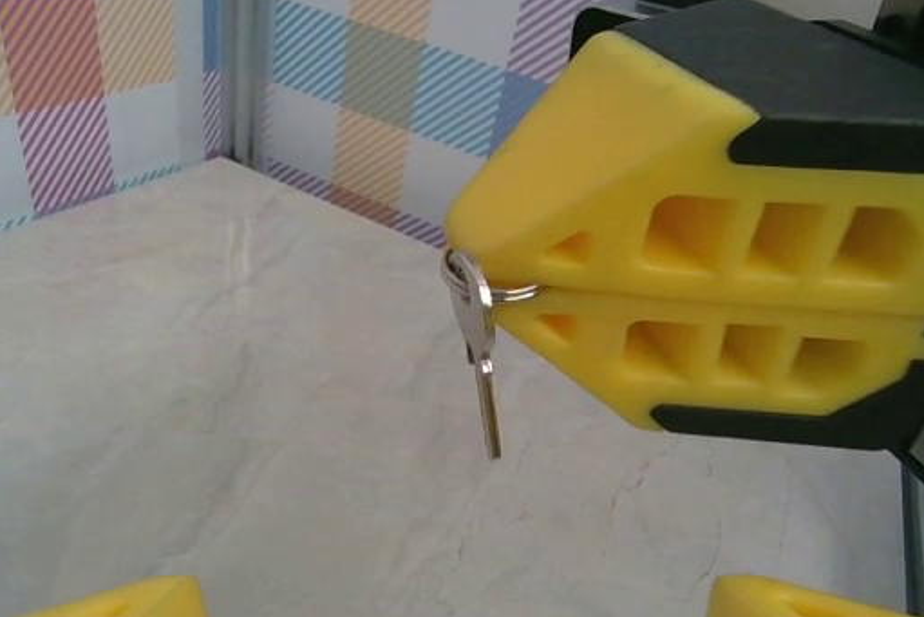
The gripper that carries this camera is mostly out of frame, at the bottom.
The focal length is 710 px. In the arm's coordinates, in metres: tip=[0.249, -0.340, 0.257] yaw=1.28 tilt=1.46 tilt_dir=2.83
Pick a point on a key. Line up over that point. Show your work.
Key: pixel (474, 306)
Going straight down, the gripper lands: below the image
Error right in the image ≈ -0.003 m
Error up in the image ≈ 0.022 m
Image right, in the arm's axes = (cos(yaw), sin(yaw)) = (cos(1.28), sin(1.28)) = (0.287, 0.958)
Image up, in the arm's axes = (-sin(yaw), cos(yaw)) = (-0.958, 0.287)
Move = error right × image right + error up × image up = -0.003 × (0.287, 0.958) + 0.022 × (-0.958, 0.287) = (-0.022, 0.003) m
Goal = tip + move = (0.249, -0.340) + (-0.022, 0.003) = (0.227, -0.337) m
Distance to move = √((-0.022)² + 0.003²) = 0.022 m
Lined up already (within 0.02 m)? 0.022 ≥ 0.02, so no
